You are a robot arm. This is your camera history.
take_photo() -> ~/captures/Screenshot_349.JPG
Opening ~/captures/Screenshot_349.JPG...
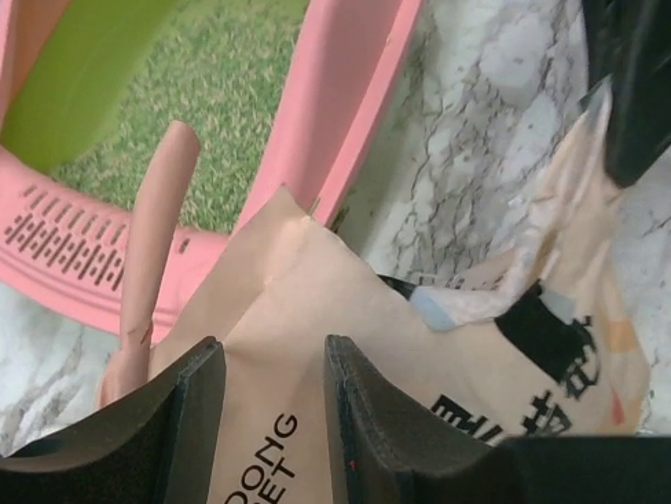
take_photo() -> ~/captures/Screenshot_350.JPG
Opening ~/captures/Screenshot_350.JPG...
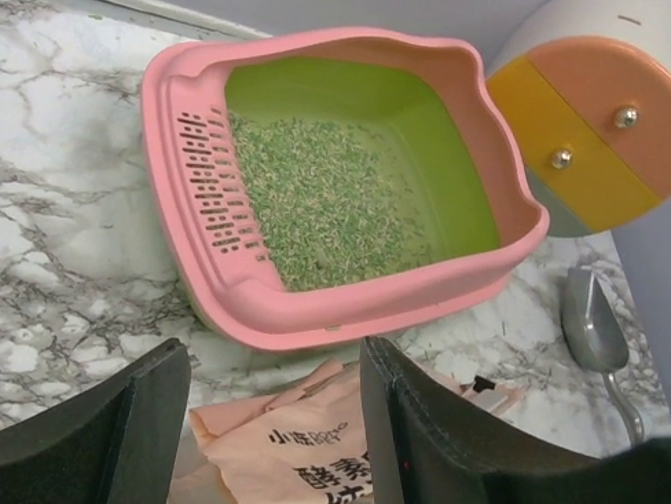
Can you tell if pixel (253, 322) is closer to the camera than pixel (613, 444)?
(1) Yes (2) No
(1)
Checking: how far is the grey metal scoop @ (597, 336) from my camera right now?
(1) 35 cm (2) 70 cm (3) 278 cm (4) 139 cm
(2)
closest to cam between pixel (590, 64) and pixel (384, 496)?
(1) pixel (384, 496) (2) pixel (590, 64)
(1)
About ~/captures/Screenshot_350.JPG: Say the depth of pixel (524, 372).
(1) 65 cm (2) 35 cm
(1)
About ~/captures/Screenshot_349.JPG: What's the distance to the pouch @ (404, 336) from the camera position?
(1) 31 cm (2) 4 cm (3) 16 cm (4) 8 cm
(3)
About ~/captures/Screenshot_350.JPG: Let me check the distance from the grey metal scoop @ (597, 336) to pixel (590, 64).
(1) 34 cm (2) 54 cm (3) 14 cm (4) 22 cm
(1)
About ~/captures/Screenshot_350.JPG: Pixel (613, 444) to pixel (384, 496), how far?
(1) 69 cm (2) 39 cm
(1)
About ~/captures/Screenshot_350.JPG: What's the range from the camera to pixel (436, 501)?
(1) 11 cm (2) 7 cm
(2)
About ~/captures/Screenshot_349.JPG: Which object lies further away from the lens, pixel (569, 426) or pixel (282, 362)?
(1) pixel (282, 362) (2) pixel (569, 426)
(2)
